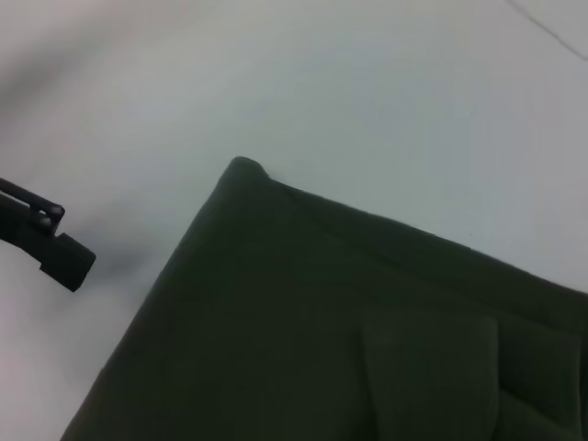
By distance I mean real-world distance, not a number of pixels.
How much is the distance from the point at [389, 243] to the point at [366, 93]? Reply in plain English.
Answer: The actual distance between the point at [389, 243] and the point at [366, 93] is close to 0.120 m.
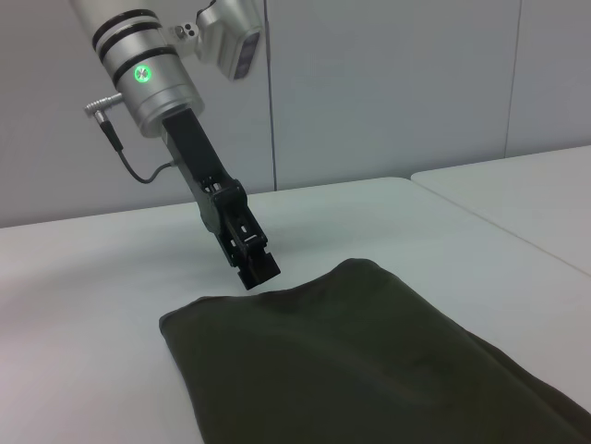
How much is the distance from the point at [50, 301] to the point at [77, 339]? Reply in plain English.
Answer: The actual distance between the point at [50, 301] and the point at [77, 339] is close to 0.082 m.
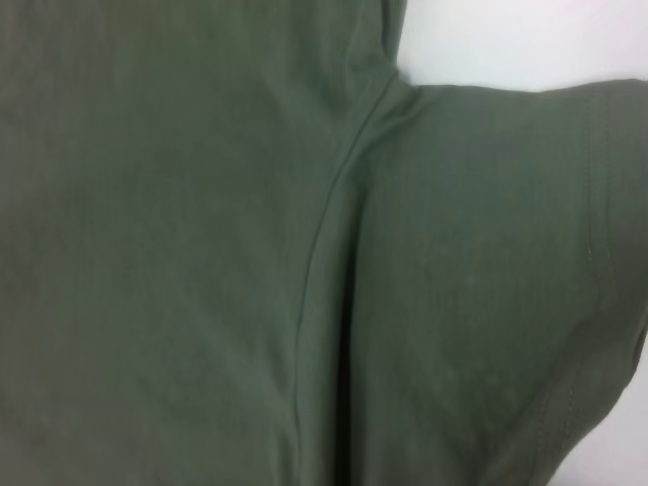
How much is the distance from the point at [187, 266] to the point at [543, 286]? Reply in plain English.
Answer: The actual distance between the point at [187, 266] and the point at [543, 286] is close to 0.141 m.
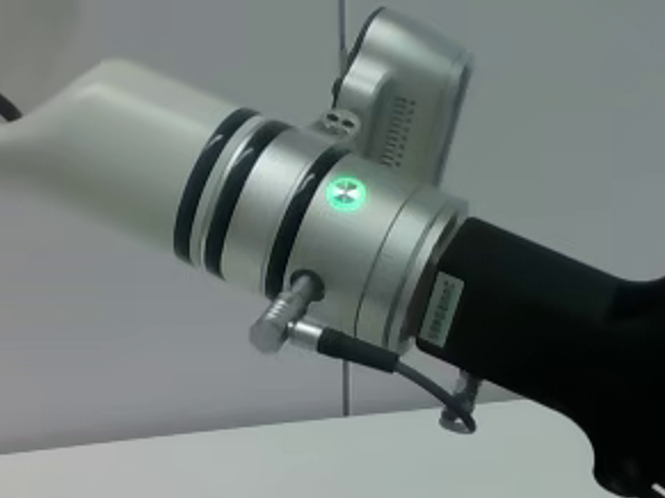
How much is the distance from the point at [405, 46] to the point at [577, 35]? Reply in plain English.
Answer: The actual distance between the point at [405, 46] and the point at [577, 35] is close to 0.382 m.
